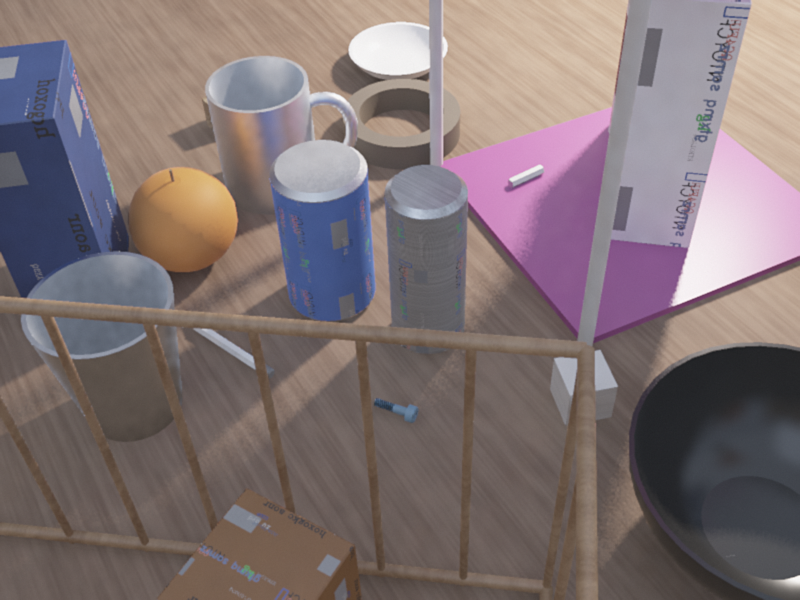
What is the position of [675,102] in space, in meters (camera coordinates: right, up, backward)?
(0.189, 0.135, -0.643)

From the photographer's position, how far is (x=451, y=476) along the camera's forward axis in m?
0.599

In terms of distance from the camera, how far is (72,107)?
24.78 inches

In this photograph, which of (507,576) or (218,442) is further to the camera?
(218,442)

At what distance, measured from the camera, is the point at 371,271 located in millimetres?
688

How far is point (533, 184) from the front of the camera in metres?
0.792

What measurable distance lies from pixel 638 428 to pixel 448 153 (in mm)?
364

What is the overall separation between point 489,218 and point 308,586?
16.99 inches

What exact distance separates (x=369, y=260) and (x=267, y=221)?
0.140m

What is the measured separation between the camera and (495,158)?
2.685 feet

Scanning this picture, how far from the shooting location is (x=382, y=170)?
2.699 ft

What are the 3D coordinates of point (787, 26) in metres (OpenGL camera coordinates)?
(0.400, 0.282, -0.970)

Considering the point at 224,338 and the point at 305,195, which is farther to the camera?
the point at 224,338

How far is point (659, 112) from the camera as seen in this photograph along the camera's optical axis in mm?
651

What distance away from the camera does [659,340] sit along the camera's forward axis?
67.4cm

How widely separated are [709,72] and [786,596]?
33.1 cm

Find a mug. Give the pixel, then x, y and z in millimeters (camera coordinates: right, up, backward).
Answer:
(265,128), at (-104, 132, -725)

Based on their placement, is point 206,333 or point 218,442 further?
point 206,333

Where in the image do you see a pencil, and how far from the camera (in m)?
[232, 349], 0.672 m
